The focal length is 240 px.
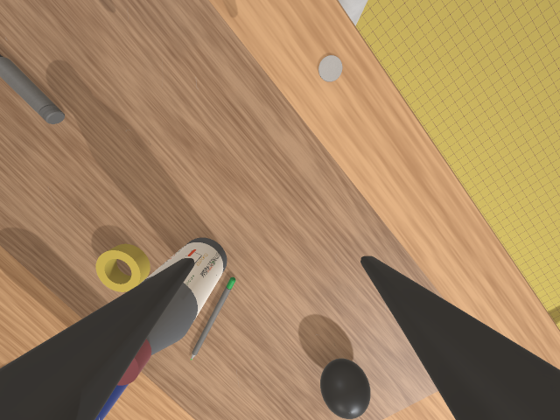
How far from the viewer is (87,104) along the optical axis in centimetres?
24.8

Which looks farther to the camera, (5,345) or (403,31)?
(403,31)

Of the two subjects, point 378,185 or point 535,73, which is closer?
point 378,185

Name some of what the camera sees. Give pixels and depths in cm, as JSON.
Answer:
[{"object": "ball", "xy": [345, 388], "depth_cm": 25.5}, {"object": "pen", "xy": [213, 316], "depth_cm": 29.2}, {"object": "marker", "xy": [30, 92], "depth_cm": 23.3}, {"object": "coin", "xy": [330, 68], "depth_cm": 22.4}, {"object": "bottle", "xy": [183, 302], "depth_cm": 18.0}]

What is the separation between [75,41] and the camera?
234 mm

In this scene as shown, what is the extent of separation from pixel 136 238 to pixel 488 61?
1.230 metres

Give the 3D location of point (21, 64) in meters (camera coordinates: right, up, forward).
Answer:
(-0.263, 0.148, 0.243)

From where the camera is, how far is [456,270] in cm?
26.5

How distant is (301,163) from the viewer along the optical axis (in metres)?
0.248

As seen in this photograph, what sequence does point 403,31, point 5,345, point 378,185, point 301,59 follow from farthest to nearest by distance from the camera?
point 403,31 → point 5,345 → point 378,185 → point 301,59

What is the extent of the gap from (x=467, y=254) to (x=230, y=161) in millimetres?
276

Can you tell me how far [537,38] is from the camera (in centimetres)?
83.4

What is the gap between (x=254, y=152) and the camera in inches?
9.79

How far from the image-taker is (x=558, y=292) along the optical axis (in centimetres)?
105.2

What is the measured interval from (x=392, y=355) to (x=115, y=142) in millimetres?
409

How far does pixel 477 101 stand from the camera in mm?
894

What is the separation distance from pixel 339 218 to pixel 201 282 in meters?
0.152

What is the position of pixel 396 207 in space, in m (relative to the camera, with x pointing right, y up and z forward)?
(0.124, 0.002, 0.253)
